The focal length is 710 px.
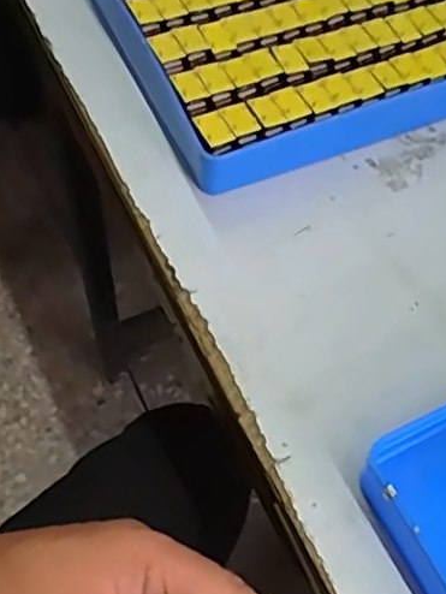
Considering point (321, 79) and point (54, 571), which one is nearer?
point (54, 571)

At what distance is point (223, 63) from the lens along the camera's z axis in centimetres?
48.3

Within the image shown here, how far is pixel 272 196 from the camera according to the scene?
486 millimetres

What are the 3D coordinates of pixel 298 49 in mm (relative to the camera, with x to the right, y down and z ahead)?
(52, -168, 492)

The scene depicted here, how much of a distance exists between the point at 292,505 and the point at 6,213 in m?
1.090

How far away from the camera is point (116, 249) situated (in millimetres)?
1269

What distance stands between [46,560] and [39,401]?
96.7cm

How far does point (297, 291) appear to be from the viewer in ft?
1.480

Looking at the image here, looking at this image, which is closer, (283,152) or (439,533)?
(439,533)

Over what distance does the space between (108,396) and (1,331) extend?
221 mm

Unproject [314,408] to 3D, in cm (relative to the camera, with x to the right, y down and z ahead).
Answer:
(5.3, 6.5, 41.1)

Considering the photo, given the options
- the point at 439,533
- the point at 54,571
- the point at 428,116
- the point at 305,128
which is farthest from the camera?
the point at 428,116

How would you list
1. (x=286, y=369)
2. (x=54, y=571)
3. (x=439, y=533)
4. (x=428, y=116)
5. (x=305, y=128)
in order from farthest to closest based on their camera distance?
(x=428, y=116)
(x=305, y=128)
(x=286, y=369)
(x=439, y=533)
(x=54, y=571)

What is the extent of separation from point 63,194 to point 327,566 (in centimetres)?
100.4

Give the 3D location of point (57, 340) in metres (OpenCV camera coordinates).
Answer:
(-0.281, 0.075, 1.224)

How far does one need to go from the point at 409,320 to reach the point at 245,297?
104mm

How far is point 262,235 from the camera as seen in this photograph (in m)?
0.468

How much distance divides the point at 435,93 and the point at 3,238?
100.4cm

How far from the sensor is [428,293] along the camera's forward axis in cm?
45.6

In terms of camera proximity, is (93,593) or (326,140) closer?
(93,593)

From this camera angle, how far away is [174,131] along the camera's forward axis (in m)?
0.464

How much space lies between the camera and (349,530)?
1.224 feet

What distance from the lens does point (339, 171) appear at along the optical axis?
0.497 metres
